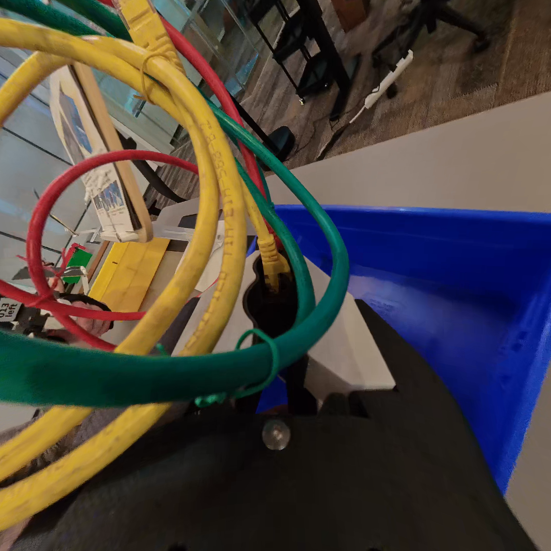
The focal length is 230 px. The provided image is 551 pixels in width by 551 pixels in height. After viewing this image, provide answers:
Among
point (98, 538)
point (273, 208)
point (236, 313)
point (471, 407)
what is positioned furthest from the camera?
point (471, 407)

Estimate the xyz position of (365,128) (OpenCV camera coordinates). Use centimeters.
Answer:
(54.4, -89.0, 139.9)

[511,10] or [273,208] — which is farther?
[511,10]

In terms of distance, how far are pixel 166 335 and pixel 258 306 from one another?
0.143ft

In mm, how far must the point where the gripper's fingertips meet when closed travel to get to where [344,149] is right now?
1573

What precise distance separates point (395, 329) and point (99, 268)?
2.064 meters

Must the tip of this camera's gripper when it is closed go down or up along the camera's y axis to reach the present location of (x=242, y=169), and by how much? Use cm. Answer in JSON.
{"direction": "up", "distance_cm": 2.8}

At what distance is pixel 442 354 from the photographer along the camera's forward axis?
0.187 meters

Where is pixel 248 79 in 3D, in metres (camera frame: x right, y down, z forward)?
(-0.380, -2.751, 3.238)

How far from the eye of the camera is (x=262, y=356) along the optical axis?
52 millimetres

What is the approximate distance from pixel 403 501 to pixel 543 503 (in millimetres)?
186

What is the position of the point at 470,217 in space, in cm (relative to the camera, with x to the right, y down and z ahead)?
(10.3, -3.1, 12.2)

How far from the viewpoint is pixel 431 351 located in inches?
7.59

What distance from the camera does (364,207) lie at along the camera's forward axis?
16.7 centimetres

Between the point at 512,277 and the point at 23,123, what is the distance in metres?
6.091

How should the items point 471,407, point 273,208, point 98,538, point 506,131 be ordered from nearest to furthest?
point 98,538, point 273,208, point 471,407, point 506,131

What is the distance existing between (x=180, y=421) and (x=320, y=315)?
0.141 ft

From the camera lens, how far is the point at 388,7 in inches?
66.35

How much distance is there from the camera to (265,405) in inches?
9.28

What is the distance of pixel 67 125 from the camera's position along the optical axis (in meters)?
0.361

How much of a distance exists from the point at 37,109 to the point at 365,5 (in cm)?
512.5

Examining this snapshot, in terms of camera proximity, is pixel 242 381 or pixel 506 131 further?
pixel 506 131

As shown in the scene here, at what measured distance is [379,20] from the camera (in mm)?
1699

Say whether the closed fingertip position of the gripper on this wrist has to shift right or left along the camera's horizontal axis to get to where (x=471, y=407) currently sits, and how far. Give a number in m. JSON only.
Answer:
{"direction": "right", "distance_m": 0.139}

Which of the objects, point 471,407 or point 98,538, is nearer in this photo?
point 98,538

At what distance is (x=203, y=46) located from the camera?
408.4 cm

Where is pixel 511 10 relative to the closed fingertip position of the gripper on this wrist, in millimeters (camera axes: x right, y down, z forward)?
(1082, -1201, 907)
